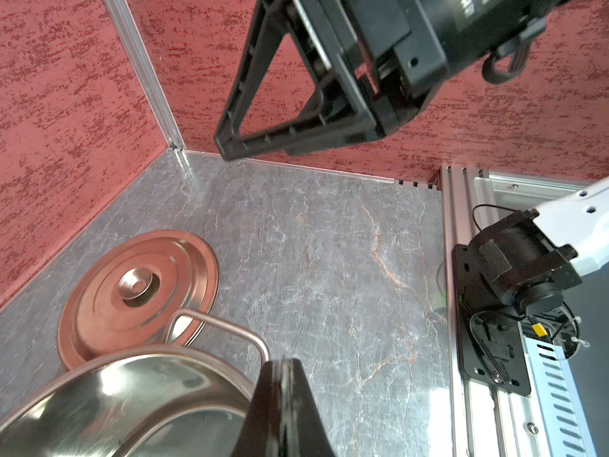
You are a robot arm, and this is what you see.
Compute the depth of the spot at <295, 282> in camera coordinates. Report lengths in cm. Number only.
43.3
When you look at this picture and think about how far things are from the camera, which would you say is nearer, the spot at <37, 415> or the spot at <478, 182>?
spot at <37, 415>
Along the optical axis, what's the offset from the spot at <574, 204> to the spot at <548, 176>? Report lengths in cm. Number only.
29.3
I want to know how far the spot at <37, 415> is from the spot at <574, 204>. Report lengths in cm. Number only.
50.1
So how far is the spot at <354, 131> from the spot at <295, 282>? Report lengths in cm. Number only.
35.5
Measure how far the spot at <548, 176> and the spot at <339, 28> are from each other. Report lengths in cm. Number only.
67.5
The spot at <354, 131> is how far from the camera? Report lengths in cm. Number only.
10.0
